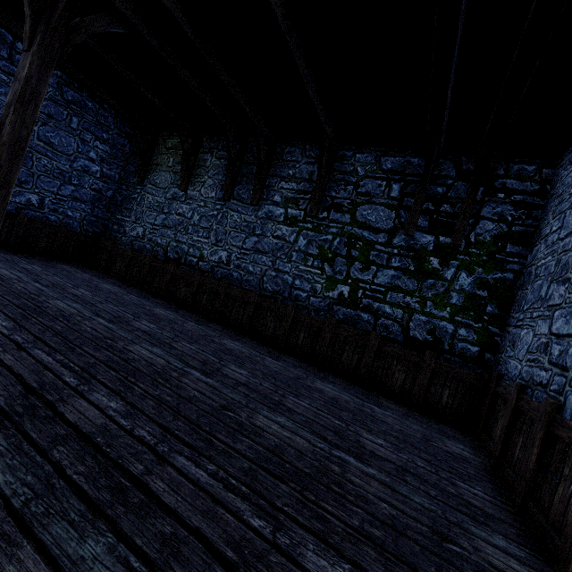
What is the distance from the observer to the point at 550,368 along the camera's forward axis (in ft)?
10.3

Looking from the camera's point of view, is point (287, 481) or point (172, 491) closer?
point (172, 491)

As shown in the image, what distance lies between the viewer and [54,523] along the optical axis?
1313 millimetres

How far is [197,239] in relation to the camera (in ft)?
27.3

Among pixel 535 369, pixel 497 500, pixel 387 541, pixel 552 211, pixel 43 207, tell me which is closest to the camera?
pixel 387 541

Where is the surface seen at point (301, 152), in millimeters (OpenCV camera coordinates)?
(401, -3422, 7324)

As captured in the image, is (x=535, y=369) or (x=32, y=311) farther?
(x=32, y=311)

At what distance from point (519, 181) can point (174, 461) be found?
272 inches

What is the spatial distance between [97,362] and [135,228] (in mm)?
7612

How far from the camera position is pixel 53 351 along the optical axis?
293 centimetres

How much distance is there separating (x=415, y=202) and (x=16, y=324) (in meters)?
6.55

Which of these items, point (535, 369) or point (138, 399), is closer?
point (138, 399)

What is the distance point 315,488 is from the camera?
7.02ft

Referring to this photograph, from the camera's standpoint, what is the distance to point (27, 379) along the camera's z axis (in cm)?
233

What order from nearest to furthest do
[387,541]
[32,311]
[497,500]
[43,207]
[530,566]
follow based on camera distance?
[387,541], [530,566], [497,500], [32,311], [43,207]

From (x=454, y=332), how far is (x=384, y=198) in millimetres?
3121

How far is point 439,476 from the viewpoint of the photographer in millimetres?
2949

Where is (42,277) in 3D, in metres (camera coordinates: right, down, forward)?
(-5.08, -0.18, 5.96)

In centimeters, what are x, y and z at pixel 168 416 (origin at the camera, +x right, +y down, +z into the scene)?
(-100, 112, 244)

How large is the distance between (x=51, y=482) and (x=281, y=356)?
4538 mm

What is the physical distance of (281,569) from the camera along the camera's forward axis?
1.44 meters

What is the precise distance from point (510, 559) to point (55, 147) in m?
11.8

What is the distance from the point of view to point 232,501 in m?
1.77
